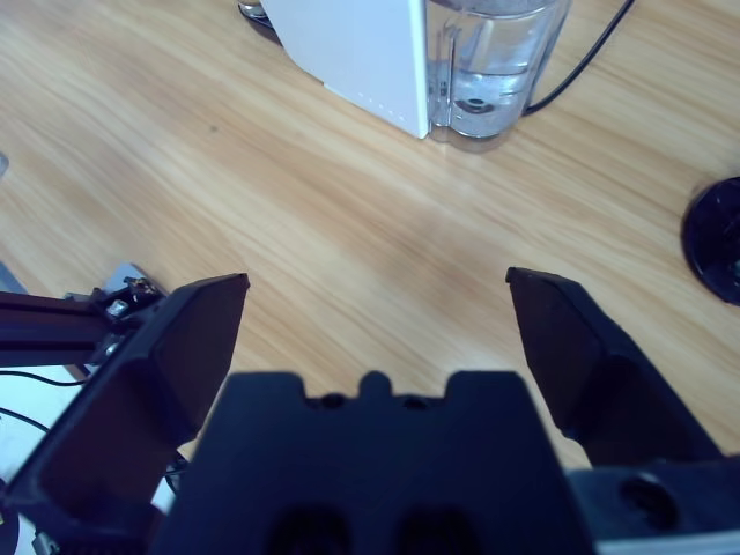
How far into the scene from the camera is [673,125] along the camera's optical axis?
11.57 inches

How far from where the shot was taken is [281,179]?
1.151 ft

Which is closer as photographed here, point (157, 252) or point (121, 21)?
point (157, 252)

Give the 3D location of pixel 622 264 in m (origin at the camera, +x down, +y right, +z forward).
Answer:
(-0.024, 0.204, 0.286)

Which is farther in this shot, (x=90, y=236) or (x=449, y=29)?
(x=90, y=236)

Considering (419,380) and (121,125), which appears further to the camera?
(121,125)

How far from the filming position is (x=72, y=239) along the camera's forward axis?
38.4 cm

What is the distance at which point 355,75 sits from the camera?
11.91 inches

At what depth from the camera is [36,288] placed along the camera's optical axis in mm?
383

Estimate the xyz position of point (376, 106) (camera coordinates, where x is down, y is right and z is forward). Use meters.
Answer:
(-0.177, -0.002, 0.325)

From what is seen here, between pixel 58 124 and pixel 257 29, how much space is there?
28.2 centimetres

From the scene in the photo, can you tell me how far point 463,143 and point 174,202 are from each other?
304 millimetres

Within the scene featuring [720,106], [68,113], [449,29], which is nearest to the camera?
[449,29]

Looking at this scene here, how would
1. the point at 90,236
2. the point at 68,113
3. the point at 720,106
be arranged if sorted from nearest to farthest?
the point at 720,106, the point at 90,236, the point at 68,113

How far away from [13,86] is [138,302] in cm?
42.2

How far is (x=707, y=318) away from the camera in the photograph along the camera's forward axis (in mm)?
269

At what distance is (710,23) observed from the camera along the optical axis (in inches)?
11.78

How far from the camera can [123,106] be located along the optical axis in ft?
1.313

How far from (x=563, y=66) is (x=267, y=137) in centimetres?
29.7

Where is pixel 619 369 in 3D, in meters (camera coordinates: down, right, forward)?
(0.016, 0.051, 0.072)

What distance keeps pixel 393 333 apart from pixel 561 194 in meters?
0.192

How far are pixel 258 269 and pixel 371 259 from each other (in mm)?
114

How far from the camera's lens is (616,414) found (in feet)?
0.241
